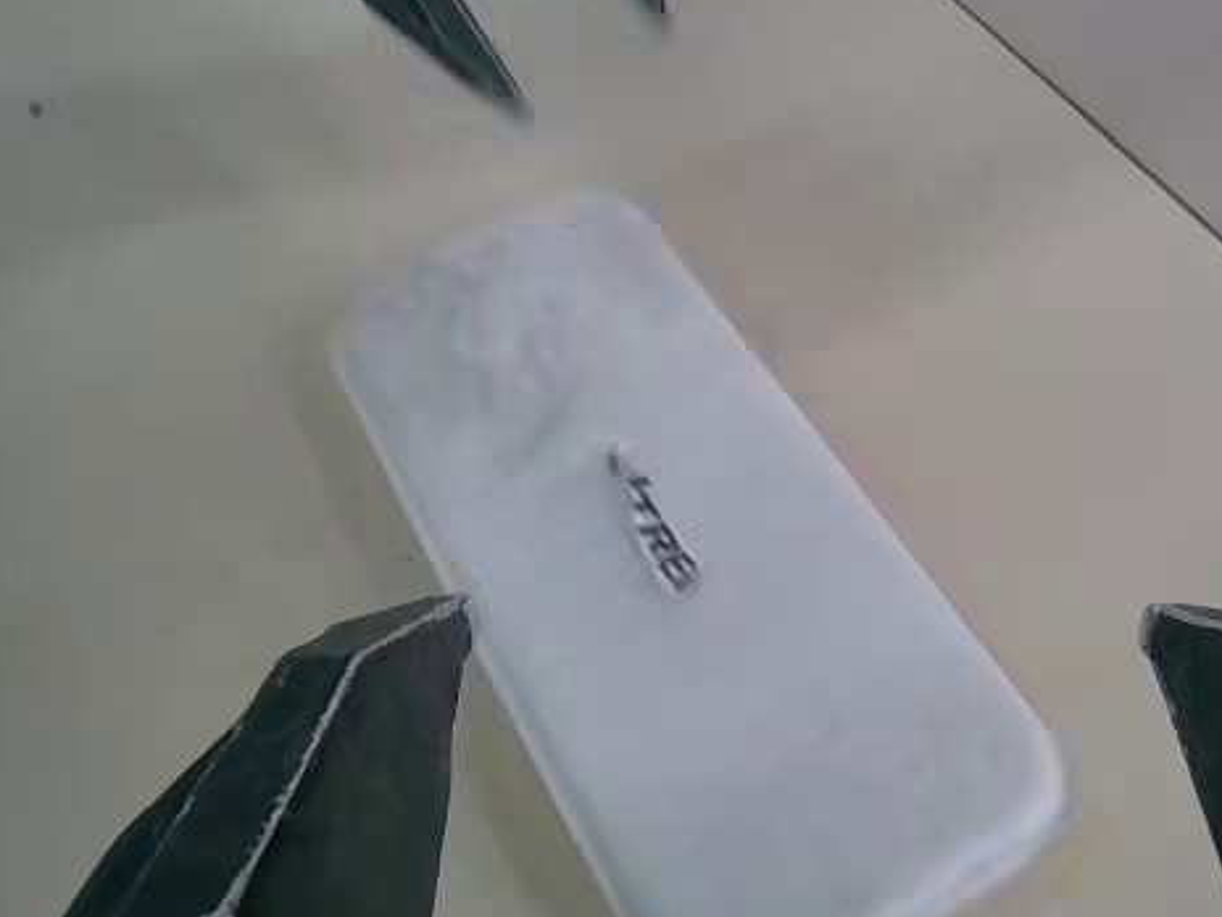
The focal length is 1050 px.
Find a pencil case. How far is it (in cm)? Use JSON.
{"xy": [696, 599], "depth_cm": 23.3}
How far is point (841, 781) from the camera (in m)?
0.212
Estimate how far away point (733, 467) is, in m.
0.251
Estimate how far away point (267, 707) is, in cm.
7.1
